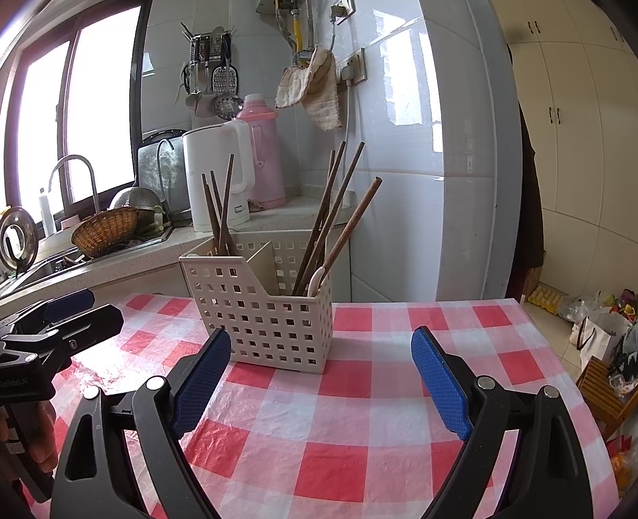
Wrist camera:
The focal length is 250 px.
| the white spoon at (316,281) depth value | 8.4 in |
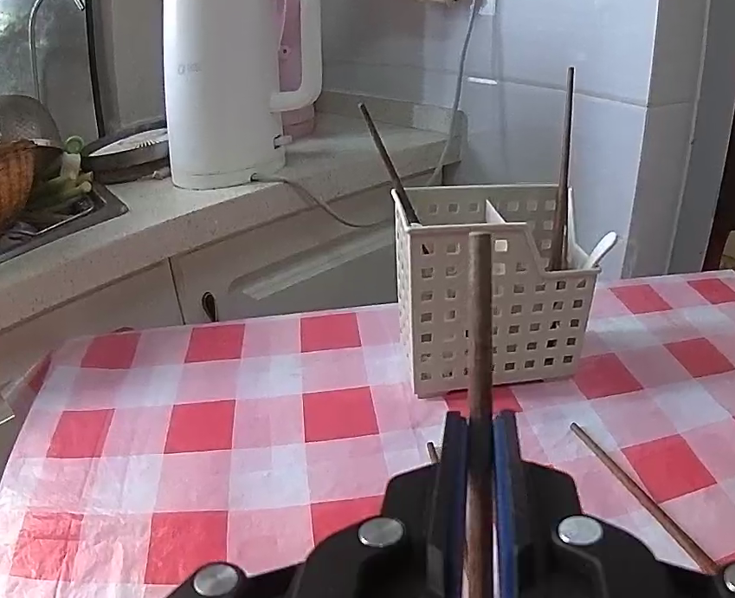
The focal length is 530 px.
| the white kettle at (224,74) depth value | 21.7 in |
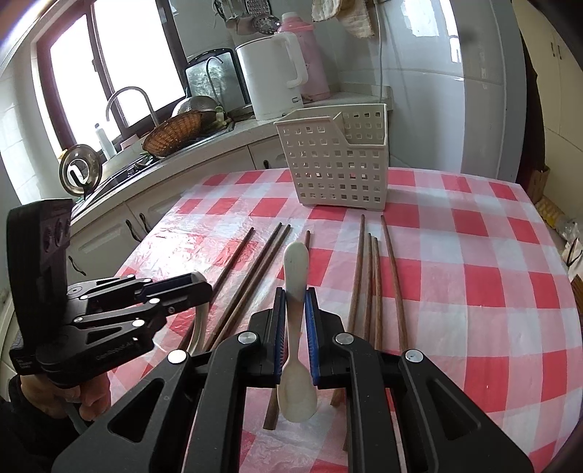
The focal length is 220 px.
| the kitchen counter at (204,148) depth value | 21.2 in |
